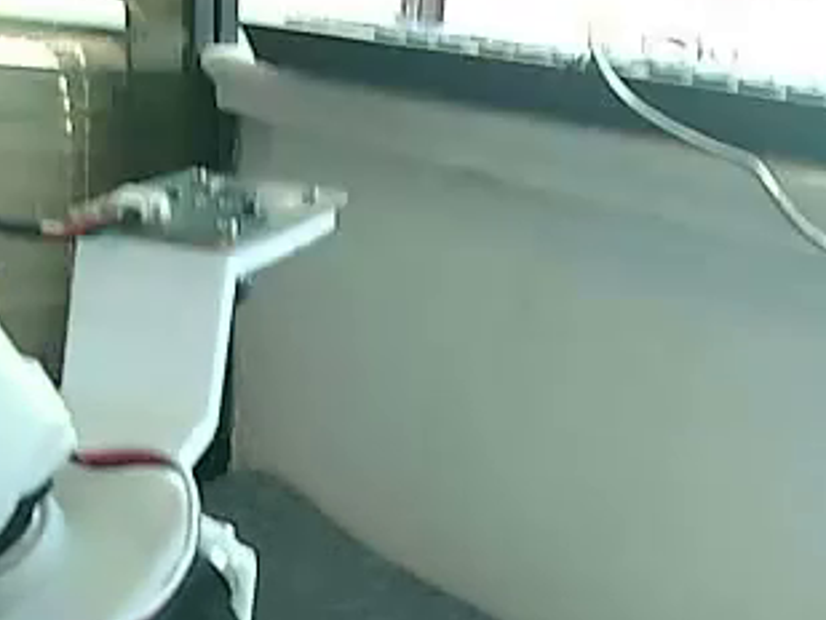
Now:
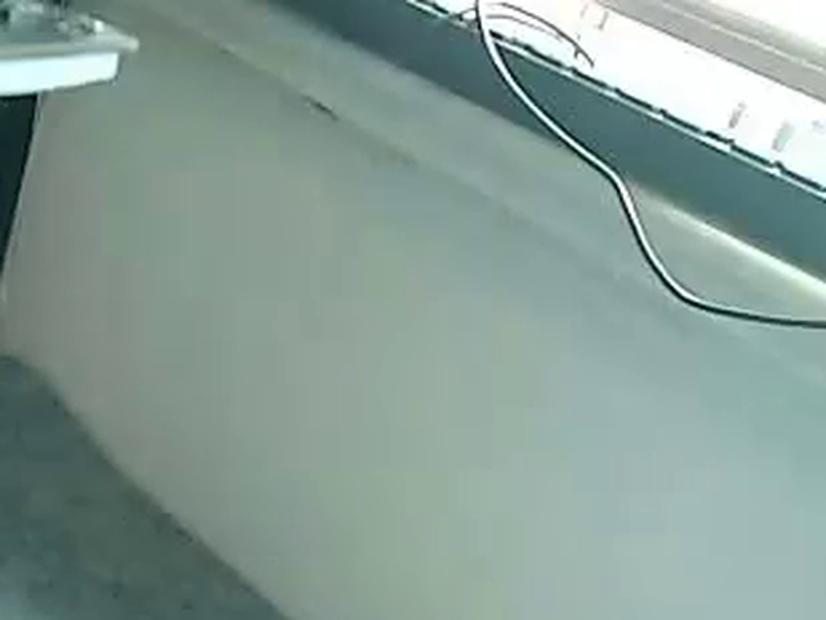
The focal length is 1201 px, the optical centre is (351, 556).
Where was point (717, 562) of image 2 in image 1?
out of view
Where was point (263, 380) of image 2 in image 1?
[479, 433]
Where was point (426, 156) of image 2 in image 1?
[577, 193]
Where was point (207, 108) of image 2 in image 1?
[376, 207]
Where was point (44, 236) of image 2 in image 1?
[263, 357]
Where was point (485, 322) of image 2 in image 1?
[668, 326]
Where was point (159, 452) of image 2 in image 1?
[401, 521]
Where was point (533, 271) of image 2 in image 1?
[702, 268]
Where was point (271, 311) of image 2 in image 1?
[471, 369]
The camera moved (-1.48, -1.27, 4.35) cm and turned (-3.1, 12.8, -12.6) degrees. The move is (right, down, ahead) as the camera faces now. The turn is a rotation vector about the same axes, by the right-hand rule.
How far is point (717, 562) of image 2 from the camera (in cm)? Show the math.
Same point in image 1: out of view, so can't triangulate
Estimated depth ≈ 46.9 cm
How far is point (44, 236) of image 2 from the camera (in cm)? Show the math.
Same point in image 1: (263, 357)
Lens distortion: small
With the camera's turn undone = (263, 357) rotated by (3.1, -12.8, 12.6) degrees = (40, 235)
Shift in x = 40 − 44 = -4 px, too small to triangulate
Estimated depth ≈ 71.6 cm
